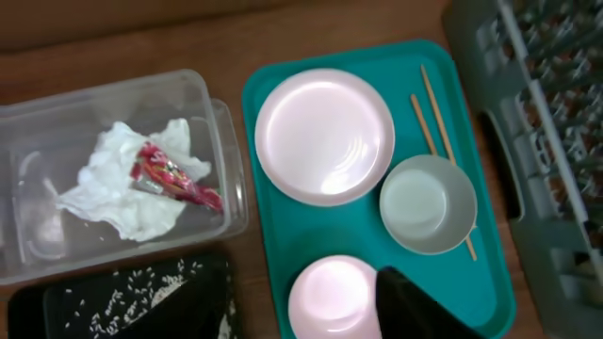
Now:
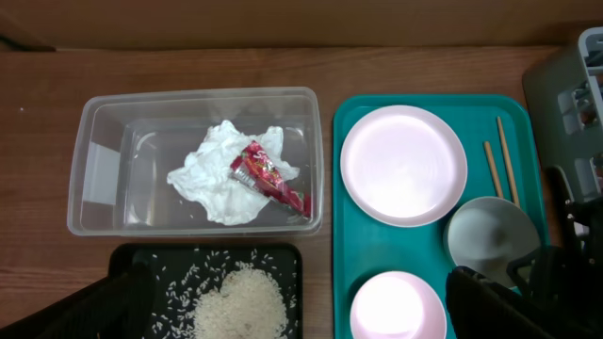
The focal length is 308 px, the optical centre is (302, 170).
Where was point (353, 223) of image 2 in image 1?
[283, 212]
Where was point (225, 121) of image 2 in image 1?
[117, 124]
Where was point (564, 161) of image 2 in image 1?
[492, 102]
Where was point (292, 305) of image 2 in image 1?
[232, 311]
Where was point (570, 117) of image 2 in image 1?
[492, 53]
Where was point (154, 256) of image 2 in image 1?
[69, 291]
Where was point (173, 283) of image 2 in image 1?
[96, 316]
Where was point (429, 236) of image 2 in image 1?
[364, 208]
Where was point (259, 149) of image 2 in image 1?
[156, 150]
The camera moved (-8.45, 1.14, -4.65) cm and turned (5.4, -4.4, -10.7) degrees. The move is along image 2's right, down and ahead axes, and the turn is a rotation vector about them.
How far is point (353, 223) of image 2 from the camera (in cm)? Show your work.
Same point in image 1: (283, 212)
Lens distortion: small
Without the rotation = (283, 212) rotated by (-5.4, 4.4, 10.7) degrees = (296, 240)
Disparity in x = 296 - 353 = -57 px
Pixels from centre = 296 - 302 = -6 px
Depth = (focal length · move right - pixels from centre · move ahead) / disparity = (308 · (-8.45) - (-6) · (-4.65)) / (-57) = (-2602.6 - 27.9) / (-57) = -2630.5 / (-57) = 46.1 cm
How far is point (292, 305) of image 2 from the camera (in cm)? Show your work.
Same point in image 1: (232, 311)
Lens distortion: small
Without the rotation = (232, 311) rotated by (-5.4, 4.4, 10.7) degrees = (225, 331)
Disparity in x = 225 - 292 = -67 px
Pixels from centre = 225 - 302 = -77 px
Depth = (focal length · move right - pixels from centre · move ahead) / disparity = (308 · (-8.45) - (-77) · (-4.65)) / (-67) = (-2602.6 - 358.05) / (-67) = -2960.65 / (-67) = 44.2 cm
